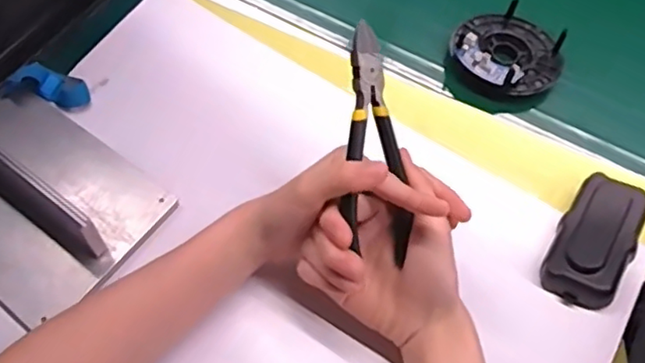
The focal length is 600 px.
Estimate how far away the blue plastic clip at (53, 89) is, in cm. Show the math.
Edge pixels: (18, 69), (89, 104)
True size ≈ 7.1 cm
Apparent size = √((89 - 18)² + (104 - 69)²) = 79 px
Distance = focal length × true size / apparent size = 600 × 7.1 / 79 = 53.9 cm
